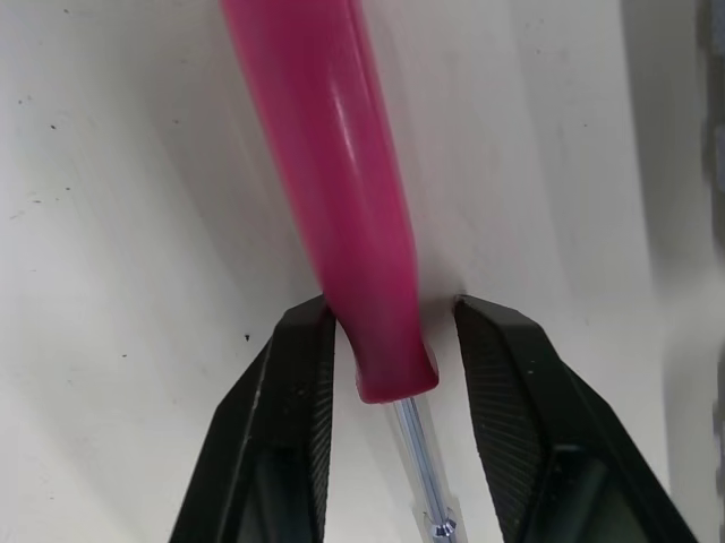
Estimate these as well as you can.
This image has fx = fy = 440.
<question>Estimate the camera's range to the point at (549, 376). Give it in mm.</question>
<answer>Its depth is about 65 mm.</answer>
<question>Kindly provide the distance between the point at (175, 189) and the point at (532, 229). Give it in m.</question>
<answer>Roughly 0.07 m.</answer>
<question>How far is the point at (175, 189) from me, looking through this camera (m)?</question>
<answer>Estimated at 0.08 m.</answer>
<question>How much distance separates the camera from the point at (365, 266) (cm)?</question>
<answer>The depth is 8 cm.</answer>
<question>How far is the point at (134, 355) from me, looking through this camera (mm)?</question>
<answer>It's 100 mm away.</answer>
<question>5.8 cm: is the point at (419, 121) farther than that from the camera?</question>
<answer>Yes</answer>
